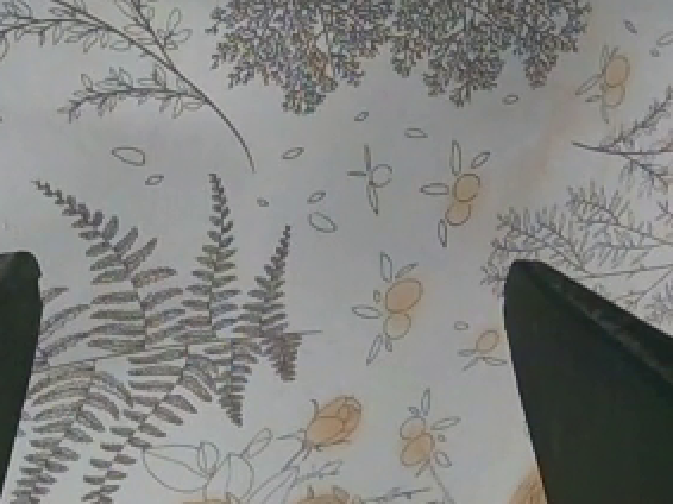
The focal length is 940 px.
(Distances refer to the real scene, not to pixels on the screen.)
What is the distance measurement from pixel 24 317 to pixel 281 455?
0.150 m

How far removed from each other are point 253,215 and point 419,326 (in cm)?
7.4

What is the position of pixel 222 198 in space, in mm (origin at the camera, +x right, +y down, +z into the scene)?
(-29, -14, 233)

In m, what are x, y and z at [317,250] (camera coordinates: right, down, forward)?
(-0.005, -0.001, 0.255)

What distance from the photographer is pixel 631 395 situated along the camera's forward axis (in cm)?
10.2

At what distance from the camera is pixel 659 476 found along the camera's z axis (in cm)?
9.5

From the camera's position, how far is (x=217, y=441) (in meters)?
0.266

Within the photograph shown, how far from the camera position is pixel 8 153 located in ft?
0.655

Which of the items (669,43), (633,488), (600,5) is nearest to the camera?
(633,488)

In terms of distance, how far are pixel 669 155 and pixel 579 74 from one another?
0.057m

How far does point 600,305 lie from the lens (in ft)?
0.408

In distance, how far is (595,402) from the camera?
0.371ft

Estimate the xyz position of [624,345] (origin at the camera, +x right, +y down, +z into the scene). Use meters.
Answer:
(0.032, 0.010, 0.107)

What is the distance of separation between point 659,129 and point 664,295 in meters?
0.069

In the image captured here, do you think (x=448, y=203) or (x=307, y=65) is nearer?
(x=307, y=65)

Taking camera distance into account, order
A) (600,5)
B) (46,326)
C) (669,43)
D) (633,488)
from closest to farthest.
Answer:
1. (633,488)
2. (46,326)
3. (600,5)
4. (669,43)

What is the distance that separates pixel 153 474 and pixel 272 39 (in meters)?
0.123

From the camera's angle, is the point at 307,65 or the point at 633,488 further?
the point at 307,65

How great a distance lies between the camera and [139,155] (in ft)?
0.708

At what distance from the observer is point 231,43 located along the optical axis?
21.6 centimetres

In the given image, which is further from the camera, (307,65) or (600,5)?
(600,5)

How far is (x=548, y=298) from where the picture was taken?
0.131 meters

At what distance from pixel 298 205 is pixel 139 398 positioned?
0.214 feet
